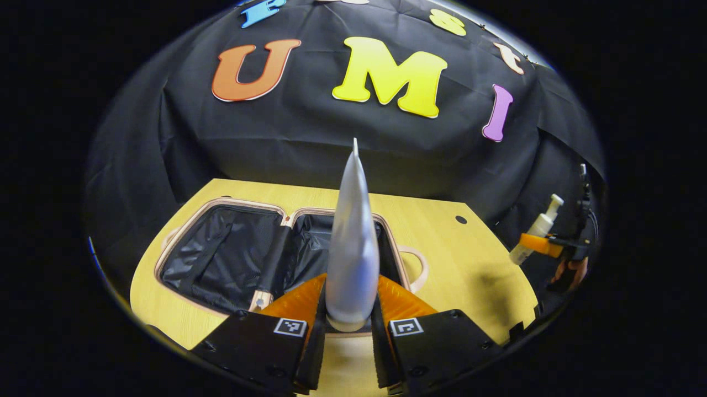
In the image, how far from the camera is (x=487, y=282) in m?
0.33

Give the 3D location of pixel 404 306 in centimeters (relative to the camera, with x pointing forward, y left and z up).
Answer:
(8.5, -3.1, -7.1)

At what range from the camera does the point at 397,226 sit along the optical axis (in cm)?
50.3

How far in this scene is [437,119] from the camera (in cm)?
48.5

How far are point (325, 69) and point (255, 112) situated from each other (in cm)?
26.4

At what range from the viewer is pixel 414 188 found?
2.144 feet

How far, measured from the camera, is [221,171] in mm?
537

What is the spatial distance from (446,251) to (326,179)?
0.47 metres

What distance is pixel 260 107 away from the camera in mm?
426

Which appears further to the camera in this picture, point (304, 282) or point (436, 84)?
point (436, 84)

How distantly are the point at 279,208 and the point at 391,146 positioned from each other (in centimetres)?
40.1

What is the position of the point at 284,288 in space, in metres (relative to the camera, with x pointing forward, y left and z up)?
(0.252, 0.114, -0.167)

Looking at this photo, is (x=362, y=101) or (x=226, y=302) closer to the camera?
(x=226, y=302)

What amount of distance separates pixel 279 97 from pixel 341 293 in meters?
0.58

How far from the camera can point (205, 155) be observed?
1.583 ft

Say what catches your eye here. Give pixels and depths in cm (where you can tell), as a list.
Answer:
- wooden table (469, 264): 39.2 cm
- pink suitcase (181, 251)
- silver-white tube (352, 248): 7.8 cm

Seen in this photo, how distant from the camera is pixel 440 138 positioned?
52.6 centimetres
